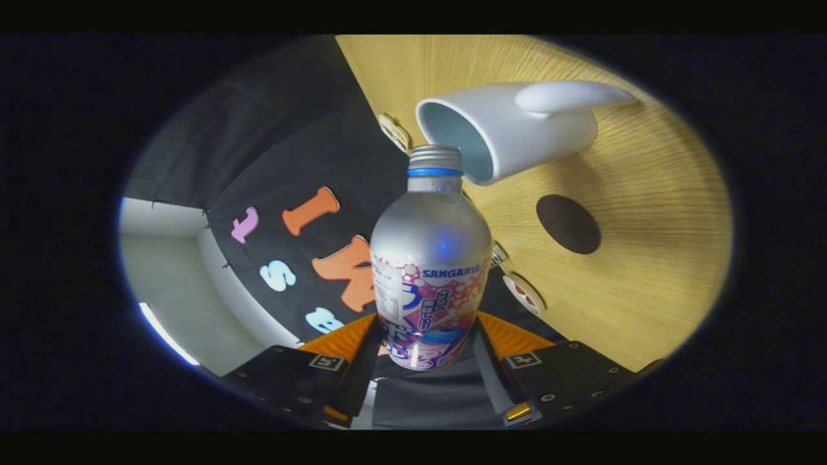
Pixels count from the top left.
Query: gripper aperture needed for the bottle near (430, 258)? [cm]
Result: About 5.9 cm.
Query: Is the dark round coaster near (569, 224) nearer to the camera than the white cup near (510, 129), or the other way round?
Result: The white cup.
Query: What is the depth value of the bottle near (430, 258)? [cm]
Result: About 8.8 cm.
